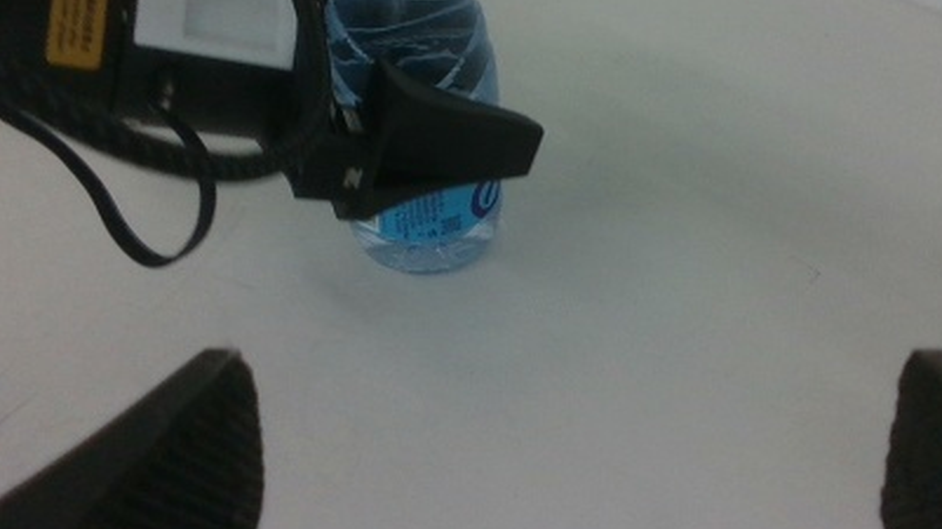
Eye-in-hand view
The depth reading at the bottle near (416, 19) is 35.2cm.
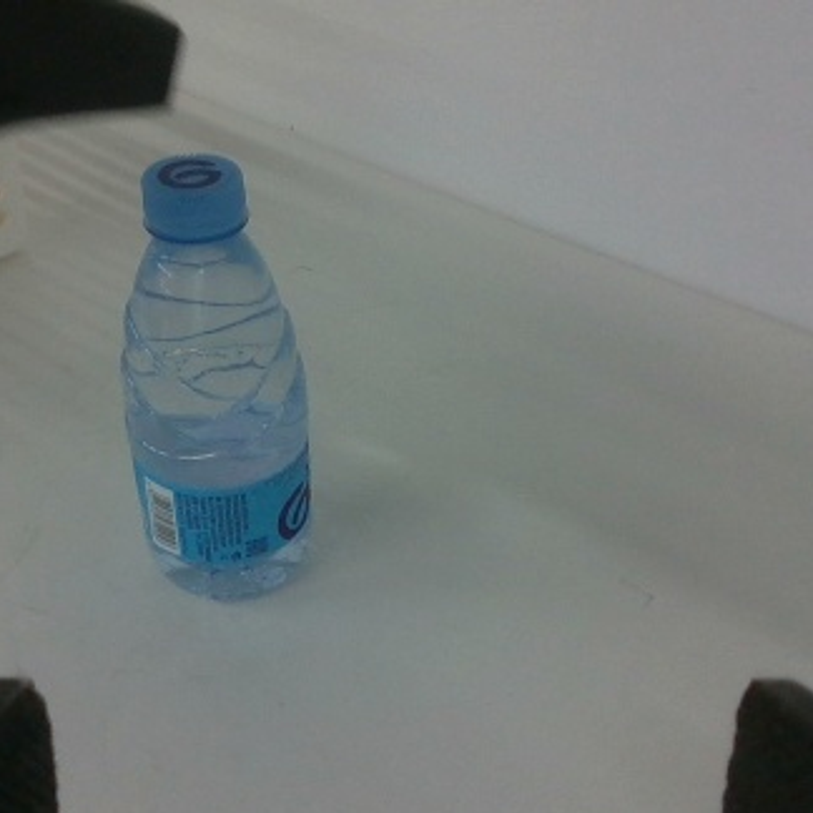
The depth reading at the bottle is 37.7cm.
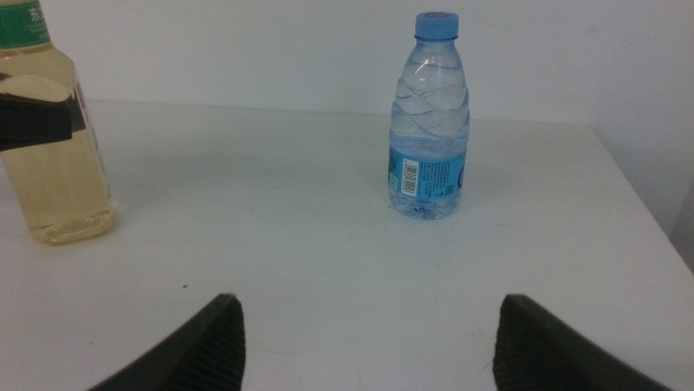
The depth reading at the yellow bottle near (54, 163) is 35.8cm.
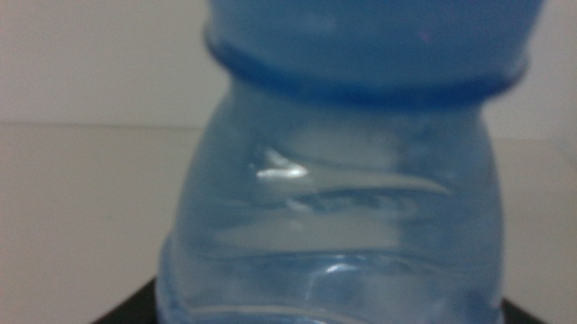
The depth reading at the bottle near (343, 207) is 24.7cm.
